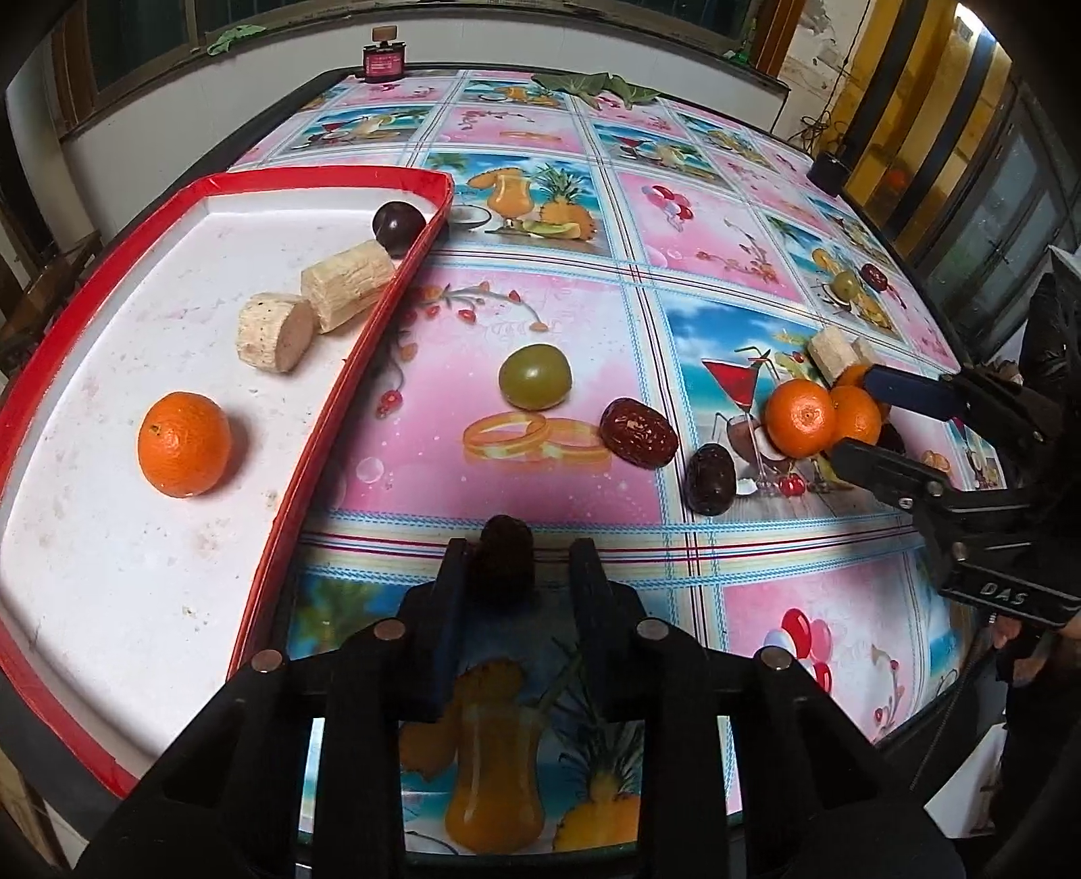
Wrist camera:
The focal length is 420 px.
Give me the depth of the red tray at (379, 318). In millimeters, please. 135 millimeters
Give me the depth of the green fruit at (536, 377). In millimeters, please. 145 millimeters
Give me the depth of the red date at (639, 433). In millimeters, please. 141 millimeters
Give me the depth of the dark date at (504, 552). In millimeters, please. 118 millimeters
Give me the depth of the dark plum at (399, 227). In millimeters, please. 173 millimeters
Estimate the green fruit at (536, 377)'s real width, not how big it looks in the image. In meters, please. 0.027 meters
